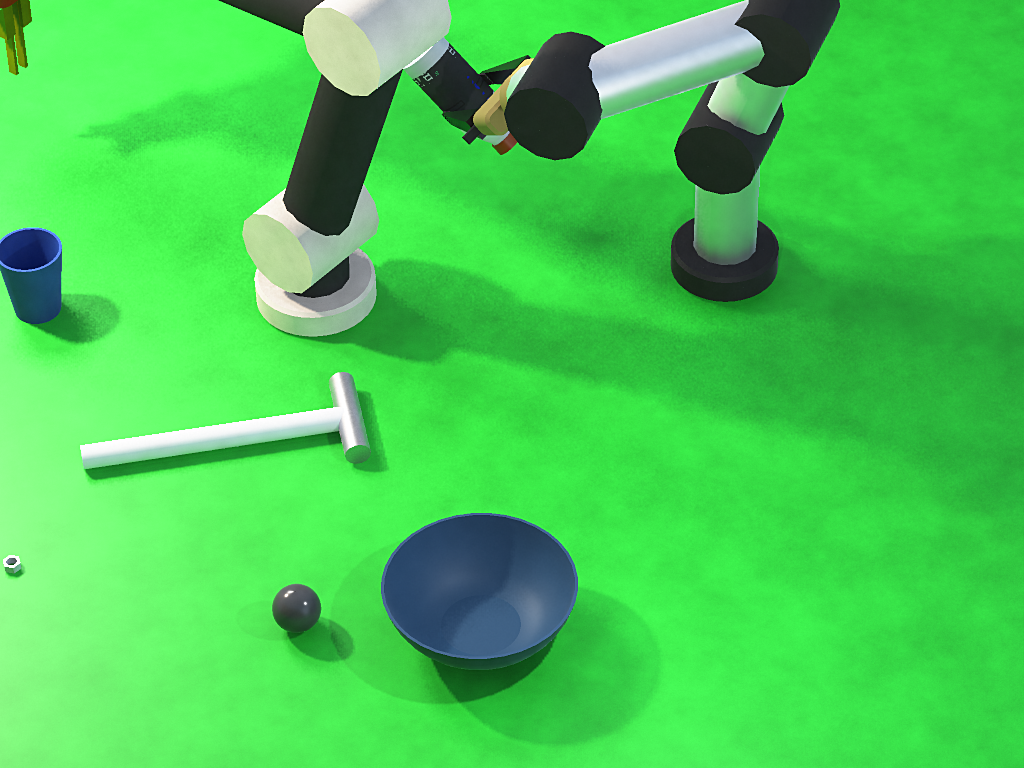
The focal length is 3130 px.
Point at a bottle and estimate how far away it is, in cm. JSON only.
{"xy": [454, 85], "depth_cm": 335.9}
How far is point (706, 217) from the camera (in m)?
3.33
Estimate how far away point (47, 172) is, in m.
3.55
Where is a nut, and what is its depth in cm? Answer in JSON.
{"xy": [12, 567], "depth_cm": 310.1}
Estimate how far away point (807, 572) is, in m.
3.09
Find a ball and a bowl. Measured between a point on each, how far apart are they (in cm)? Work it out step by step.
Ball: pixel (296, 608), depth ≈ 301.1 cm
Bowl: pixel (479, 590), depth ≈ 307.3 cm
Difference in the image plane ≈ 17.6 cm
Depth difference = 307.3 - 301.1 = 6.2 cm
Total distance = √(difference in the image plane² + depth difference²) = √(17.6² + 6.2²) = 18.7 cm
